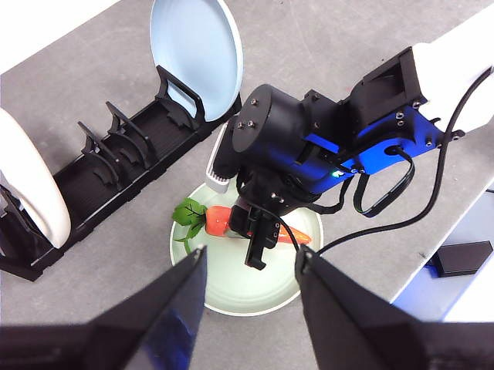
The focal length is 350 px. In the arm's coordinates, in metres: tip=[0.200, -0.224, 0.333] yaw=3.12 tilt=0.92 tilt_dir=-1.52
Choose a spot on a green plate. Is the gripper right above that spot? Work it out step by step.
Green plate: at (239, 289)
Spot straight below the gripper: (283, 356)
Error right in the image ≈ -0.050 m
Error up in the image ≈ 0.077 m
Image right, in the arm's axes = (cos(yaw), sin(yaw)) = (cos(3.12), sin(3.12)) = (-1.000, 0.022)
Image up, in the arm's axes = (-sin(yaw), cos(yaw)) = (-0.022, -1.000)
Move = error right × image right + error up × image up = -0.050 × (-1.000, 0.022) + 0.077 × (-0.022, -1.000) = (0.048, -0.078) m
Goal = tip + move = (0.200, -0.224) + (0.048, -0.078) = (0.248, -0.302) m
Distance to move = √(0.048² + (-0.078)²) = 0.092 m
Lined up (within 0.02 m)? 0.092 ≥ 0.02, so no
